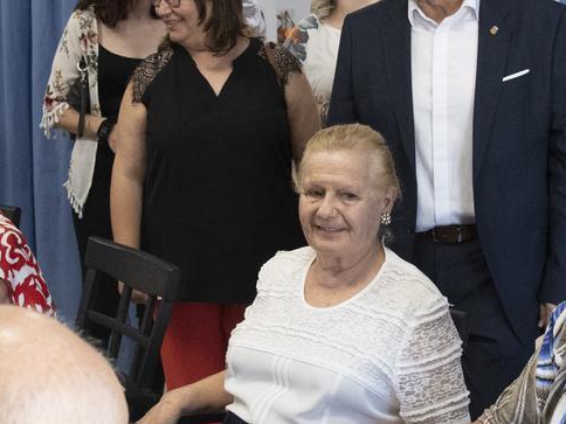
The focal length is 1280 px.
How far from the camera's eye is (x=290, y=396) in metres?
2.56

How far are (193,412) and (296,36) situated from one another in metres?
1.90

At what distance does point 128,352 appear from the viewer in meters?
5.11

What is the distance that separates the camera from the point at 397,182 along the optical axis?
2715mm

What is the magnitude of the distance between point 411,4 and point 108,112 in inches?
53.8

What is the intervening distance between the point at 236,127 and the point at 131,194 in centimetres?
42

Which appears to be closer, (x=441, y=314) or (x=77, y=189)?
(x=441, y=314)

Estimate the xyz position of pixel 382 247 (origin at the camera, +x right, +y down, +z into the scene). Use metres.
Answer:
(0.21, 0.07, 2.69)

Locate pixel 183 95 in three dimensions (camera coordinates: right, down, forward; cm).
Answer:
(-27, -32, 359)

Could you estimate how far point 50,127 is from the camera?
448 centimetres

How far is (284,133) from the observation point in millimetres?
3605

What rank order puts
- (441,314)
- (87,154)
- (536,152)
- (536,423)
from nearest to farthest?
1. (536,423)
2. (441,314)
3. (536,152)
4. (87,154)

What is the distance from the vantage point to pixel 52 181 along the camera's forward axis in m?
5.23

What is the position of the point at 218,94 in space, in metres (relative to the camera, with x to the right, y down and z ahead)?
(-0.18, -0.32, 3.58)

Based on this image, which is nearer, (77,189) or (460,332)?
(460,332)

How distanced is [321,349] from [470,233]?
810 mm

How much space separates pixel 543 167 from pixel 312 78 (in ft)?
3.82

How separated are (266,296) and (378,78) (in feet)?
2.64

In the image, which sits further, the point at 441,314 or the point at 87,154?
the point at 87,154

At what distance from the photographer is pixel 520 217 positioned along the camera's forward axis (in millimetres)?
3156

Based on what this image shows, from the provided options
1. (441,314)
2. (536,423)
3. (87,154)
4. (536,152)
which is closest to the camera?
(536,423)

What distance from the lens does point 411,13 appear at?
10.8ft

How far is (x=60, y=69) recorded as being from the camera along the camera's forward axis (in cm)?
438
